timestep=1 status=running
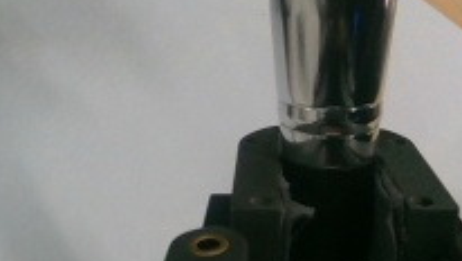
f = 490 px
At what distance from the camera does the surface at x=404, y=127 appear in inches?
11.7 in.
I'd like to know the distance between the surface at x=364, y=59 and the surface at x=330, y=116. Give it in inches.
0.4 in.
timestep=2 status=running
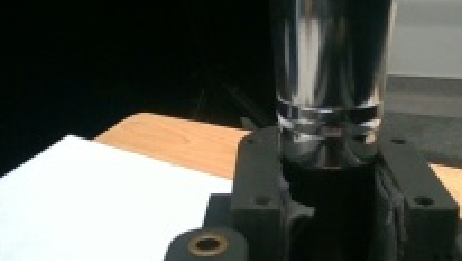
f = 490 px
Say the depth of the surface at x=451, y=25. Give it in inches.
59.5 in.
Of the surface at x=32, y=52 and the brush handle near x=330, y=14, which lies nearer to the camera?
The brush handle near x=330, y=14.
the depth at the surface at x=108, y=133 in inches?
25.1 in.
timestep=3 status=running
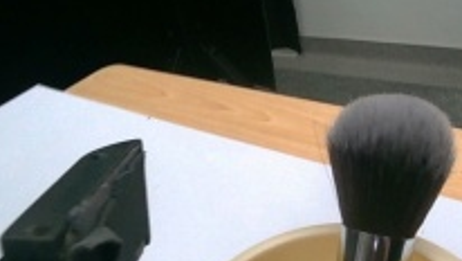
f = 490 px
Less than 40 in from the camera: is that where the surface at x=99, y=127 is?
Yes.
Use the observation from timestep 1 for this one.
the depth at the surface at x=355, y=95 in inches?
3.3 in.
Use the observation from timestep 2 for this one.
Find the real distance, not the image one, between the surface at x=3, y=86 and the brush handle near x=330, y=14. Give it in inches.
39.2 in.
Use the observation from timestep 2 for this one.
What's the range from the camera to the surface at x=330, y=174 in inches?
3.4 in.
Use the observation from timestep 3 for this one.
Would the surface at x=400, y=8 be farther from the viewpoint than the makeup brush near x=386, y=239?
Yes.
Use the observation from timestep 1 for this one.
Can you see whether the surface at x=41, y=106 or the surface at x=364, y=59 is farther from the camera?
The surface at x=41, y=106.
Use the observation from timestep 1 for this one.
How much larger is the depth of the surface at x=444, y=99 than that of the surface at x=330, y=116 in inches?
9.3 in.
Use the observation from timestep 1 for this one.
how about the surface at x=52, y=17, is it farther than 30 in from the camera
No.
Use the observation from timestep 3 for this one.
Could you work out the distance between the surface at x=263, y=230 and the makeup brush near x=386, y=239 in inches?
8.5 in.
